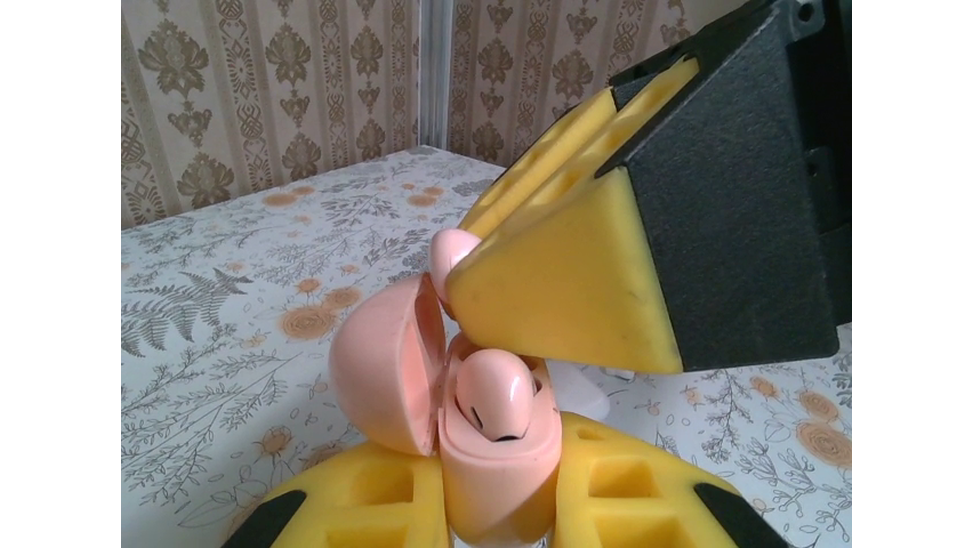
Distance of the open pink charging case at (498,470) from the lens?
6.6 cm
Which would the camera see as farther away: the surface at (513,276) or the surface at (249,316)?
the surface at (249,316)
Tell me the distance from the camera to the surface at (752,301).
7.1 cm
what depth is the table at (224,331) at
34.8 cm
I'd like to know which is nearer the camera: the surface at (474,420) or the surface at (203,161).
the surface at (474,420)
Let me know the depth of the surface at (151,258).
42.7 cm
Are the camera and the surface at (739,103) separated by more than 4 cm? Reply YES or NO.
YES
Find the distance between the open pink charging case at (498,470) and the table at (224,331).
35.3 cm
